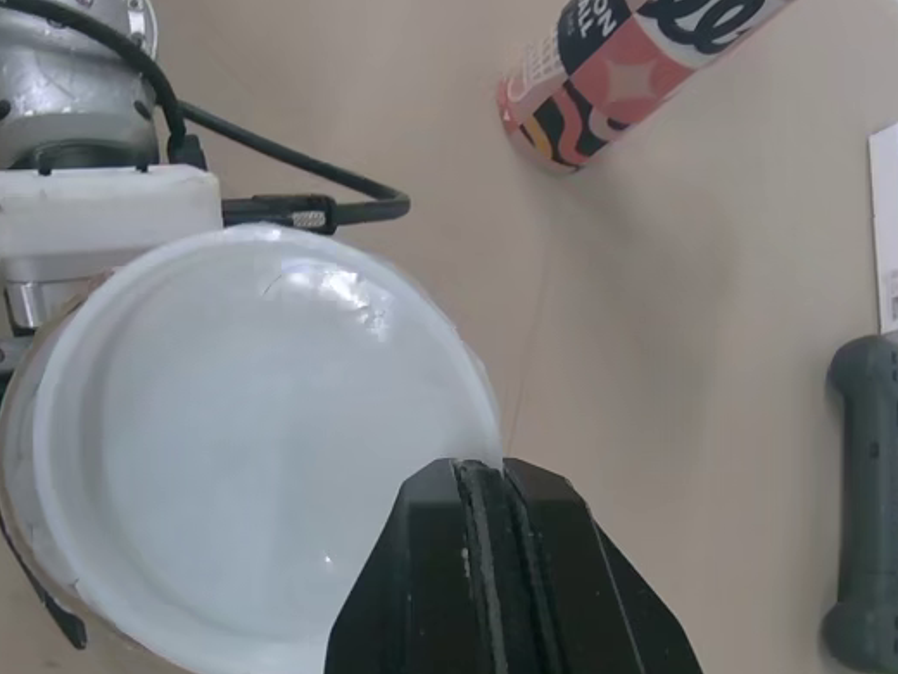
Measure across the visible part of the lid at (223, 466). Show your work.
Real size: about 6.7 cm
Edges: (104, 614), (387, 265)
Apparent size = sqrt((387 - 104)^2 + (614 - 265)^2) = 449 px
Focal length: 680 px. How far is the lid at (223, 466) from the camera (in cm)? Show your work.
Distance from the camera = focal length * real size / apparent size = 680 * 6.7 / 449 = 10.1 cm
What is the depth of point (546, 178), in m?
0.370
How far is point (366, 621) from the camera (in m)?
0.065
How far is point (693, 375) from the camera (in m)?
0.393
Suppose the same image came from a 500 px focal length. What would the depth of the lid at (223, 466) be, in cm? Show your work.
Distance from the camera = focal length * real size / apparent size = 500 * 6.7 / 449 = 7.5 cm
